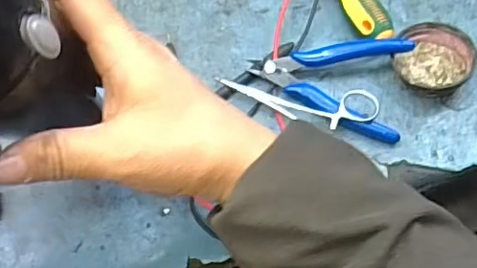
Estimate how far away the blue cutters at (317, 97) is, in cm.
44.0
